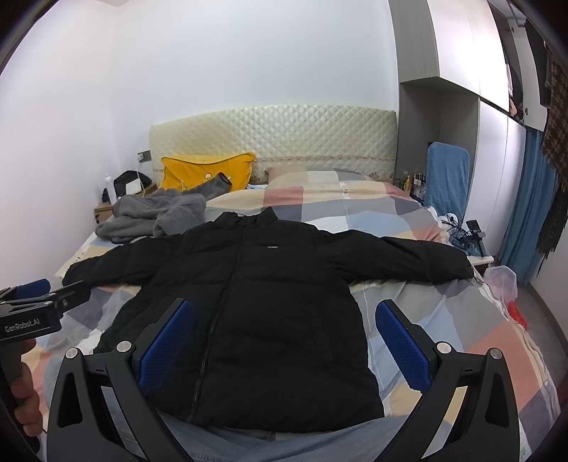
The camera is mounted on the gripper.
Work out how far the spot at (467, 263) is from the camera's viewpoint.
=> 48.3 cm
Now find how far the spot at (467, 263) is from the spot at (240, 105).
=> 147.8 cm
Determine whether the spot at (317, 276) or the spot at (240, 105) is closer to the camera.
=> the spot at (317, 276)
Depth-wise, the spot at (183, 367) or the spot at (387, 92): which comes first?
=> the spot at (183, 367)
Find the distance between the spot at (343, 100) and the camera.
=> 120.3 cm
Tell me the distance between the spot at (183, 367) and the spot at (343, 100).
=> 155.1 cm
